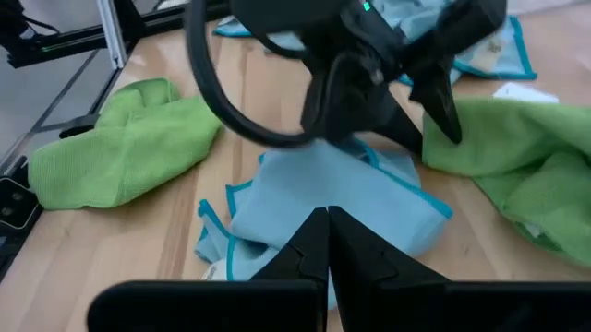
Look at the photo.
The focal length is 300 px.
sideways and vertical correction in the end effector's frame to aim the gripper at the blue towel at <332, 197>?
Right by 16 millimetres, down by 42 millimetres.
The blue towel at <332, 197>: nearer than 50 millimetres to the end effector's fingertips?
Nope.
